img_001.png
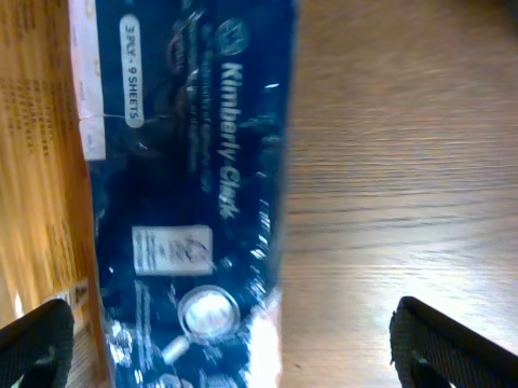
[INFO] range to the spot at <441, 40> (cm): 16.2
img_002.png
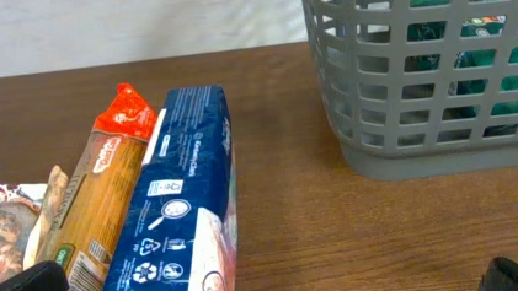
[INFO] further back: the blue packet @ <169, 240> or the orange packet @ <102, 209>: orange packet
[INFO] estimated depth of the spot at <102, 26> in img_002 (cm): 59.6
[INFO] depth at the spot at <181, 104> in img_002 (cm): 34.5
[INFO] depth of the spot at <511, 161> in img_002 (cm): 32.4
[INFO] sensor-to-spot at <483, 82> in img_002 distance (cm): 27.4
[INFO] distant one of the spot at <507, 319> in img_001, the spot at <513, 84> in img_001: spot at <507, 319> in img_001
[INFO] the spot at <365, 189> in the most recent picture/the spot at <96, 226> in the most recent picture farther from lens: spot at <365, 189> in the most recent picture
